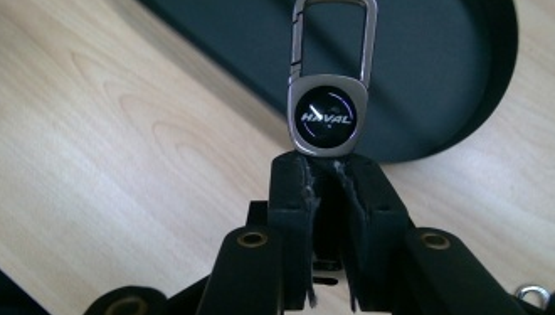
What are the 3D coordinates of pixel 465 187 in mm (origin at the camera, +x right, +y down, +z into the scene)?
(123, 20, 234)

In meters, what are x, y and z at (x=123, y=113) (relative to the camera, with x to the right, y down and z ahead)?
(-0.103, -0.029, 0.250)

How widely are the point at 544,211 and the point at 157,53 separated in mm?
278

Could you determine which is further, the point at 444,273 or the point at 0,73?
the point at 0,73

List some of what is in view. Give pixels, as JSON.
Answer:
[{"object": "keychain", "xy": [328, 69]}]

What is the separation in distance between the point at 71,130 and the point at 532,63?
12.33 inches

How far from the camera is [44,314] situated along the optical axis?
0.804 ft

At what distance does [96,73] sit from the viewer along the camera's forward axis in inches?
9.98

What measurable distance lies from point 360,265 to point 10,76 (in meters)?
0.279

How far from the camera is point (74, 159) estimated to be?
249 mm

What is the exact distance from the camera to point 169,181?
0.244 metres

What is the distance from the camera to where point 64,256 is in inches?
9.57

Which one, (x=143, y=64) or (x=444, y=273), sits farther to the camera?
(x=143, y=64)

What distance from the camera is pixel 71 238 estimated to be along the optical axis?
24.4 centimetres

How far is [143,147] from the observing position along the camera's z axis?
0.811 feet

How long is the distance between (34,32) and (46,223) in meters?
0.130

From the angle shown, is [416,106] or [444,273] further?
[416,106]

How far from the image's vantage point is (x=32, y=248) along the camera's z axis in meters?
0.245
